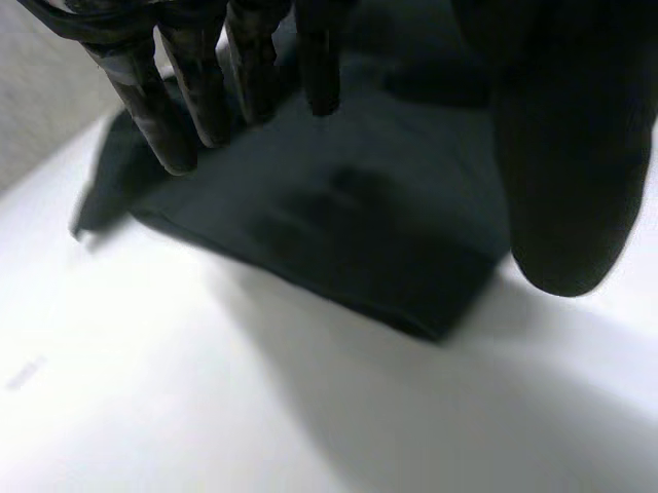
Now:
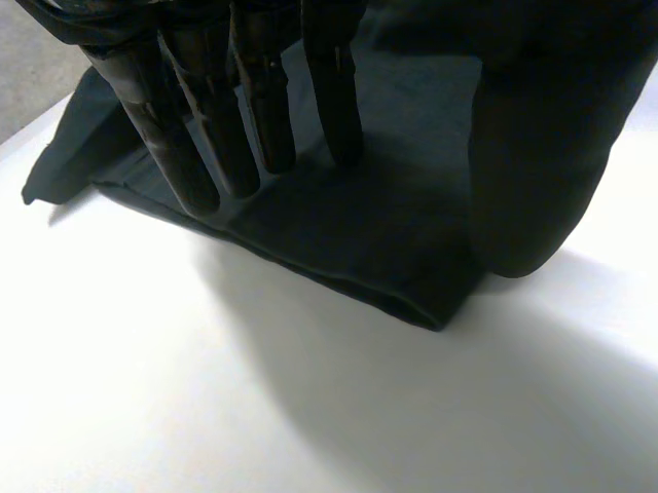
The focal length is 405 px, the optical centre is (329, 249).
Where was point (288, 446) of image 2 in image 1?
[316, 446]
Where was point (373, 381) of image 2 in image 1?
[387, 391]
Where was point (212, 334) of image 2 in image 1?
[246, 350]
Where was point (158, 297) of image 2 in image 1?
[196, 317]
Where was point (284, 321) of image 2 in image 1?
[309, 339]
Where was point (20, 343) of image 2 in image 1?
[74, 359]
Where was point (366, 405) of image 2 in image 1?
[382, 411]
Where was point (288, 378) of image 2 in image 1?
[314, 388]
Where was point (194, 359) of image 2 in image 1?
[232, 373]
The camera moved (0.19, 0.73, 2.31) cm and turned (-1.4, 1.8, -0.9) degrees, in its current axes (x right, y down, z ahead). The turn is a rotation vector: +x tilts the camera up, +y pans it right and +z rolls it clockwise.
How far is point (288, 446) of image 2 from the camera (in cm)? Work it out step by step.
In image 1: (316, 446)
Lens distortion: small
Without the rotation = (316, 446) rotated by (1.4, -1.8, 0.9) degrees = (300, 434)
Shift in x = 300 − 288 = 12 px
Pixels from centre = 300 − 329 = -29 px
Depth = (focal length × move right − pixels from centre × move ahead) / shift = (405 × 0.19 − (-29) × 2.31) / 12 = (76.95 − (-66.99)) / 12 = 143.94 / 12 = 12.0 cm
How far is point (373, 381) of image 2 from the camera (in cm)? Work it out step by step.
In image 1: (387, 391)
Lens distortion: small
Without the rotation = (387, 391) rotated by (1.4, -1.8, 0.9) degrees = (372, 380)
Shift in x = 372 − 373 = -1 px, too small to triangulate
Depth by eye ≈ 12.2 cm
